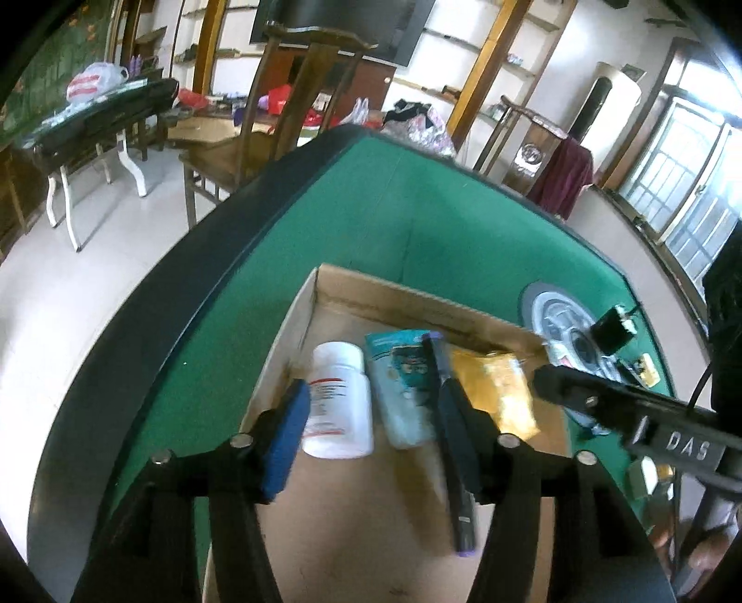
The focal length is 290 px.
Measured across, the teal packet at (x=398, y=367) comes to 29 mm.
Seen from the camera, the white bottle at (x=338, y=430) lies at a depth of 122 mm.
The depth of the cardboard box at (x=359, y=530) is 111 mm.
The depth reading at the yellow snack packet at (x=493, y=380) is 160 mm.
